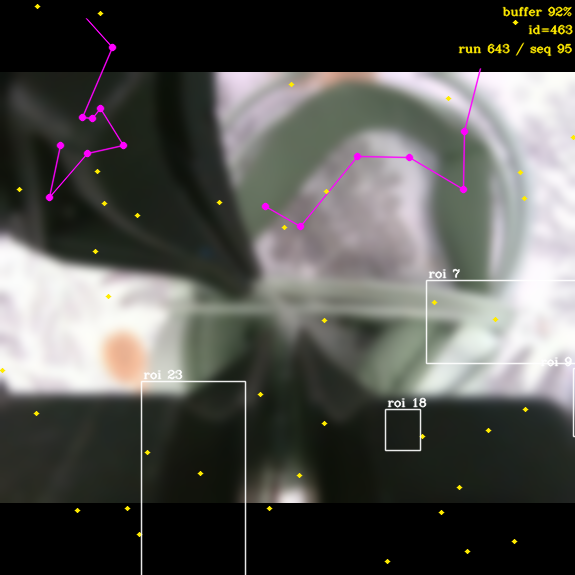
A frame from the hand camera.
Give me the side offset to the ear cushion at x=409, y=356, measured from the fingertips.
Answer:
Right 4.7 centimetres.
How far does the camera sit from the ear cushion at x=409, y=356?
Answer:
13.2 centimetres.
